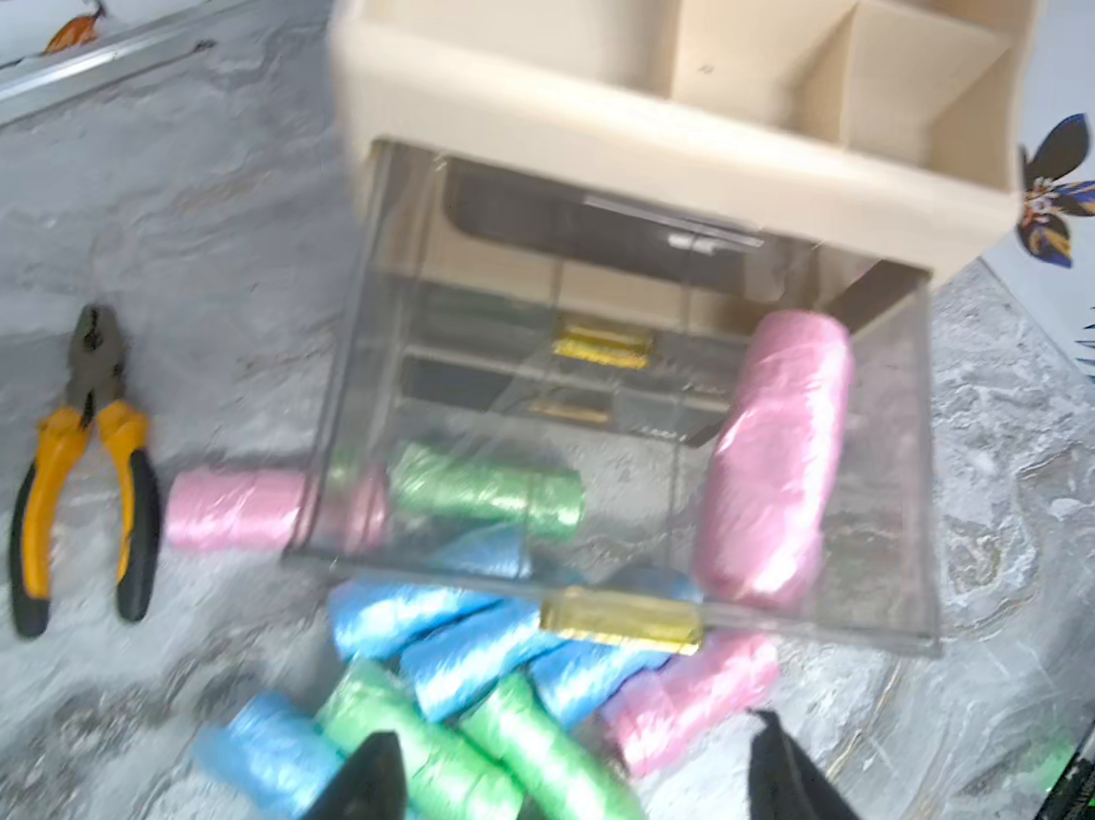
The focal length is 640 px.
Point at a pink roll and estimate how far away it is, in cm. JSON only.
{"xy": [777, 451], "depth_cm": 21.7}
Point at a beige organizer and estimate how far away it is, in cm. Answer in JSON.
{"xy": [726, 41], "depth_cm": 21.0}
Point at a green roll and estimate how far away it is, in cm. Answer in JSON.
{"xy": [592, 809], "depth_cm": 31.5}
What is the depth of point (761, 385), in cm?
22.6
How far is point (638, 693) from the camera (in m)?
0.340
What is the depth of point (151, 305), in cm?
37.8
